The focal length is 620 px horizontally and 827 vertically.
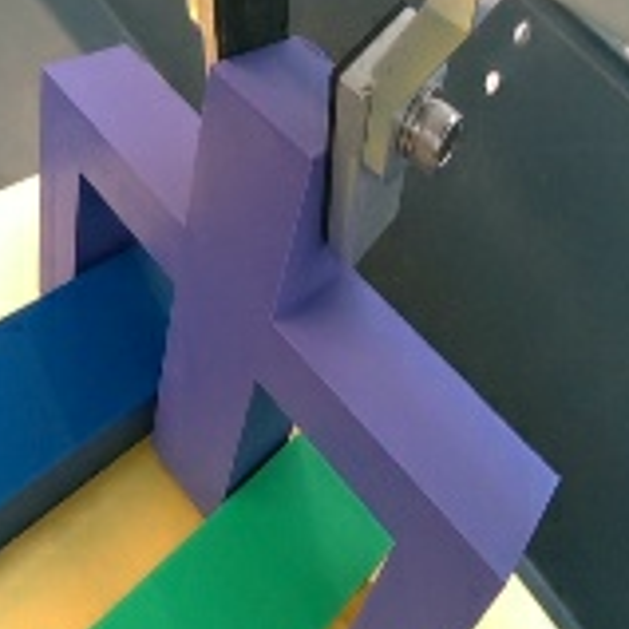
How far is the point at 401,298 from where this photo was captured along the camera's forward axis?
31.8cm

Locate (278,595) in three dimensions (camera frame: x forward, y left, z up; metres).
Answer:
(0.164, 0.010, -0.056)

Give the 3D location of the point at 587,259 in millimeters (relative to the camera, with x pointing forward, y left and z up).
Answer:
(268, -114, 18)

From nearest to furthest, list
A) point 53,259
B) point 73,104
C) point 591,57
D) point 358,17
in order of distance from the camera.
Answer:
1. point 73,104
2. point 53,259
3. point 591,57
4. point 358,17

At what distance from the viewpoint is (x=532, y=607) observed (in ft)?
0.73

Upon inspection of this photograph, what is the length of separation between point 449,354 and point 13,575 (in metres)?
0.21

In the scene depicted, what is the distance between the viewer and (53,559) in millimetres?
174

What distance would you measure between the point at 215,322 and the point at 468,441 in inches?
2.53

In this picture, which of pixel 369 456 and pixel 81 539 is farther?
pixel 81 539

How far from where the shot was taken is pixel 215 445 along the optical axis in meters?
0.17

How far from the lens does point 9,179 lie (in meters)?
0.30

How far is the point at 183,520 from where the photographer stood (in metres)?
0.19

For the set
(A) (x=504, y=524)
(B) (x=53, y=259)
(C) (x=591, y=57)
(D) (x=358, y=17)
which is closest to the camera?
(A) (x=504, y=524)

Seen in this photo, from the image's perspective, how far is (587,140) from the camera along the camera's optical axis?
261 mm

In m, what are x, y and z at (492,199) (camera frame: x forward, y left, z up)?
(0.286, -0.080, 0.039)

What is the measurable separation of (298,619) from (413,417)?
0.06m

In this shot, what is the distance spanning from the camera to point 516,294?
28.7 centimetres

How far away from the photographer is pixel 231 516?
0.17 metres

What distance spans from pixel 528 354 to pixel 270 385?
174mm

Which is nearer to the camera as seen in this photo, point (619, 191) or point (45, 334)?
point (45, 334)

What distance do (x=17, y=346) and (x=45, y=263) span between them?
0.137 ft

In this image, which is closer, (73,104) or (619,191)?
(73,104)

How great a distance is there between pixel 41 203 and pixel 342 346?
11.2 cm
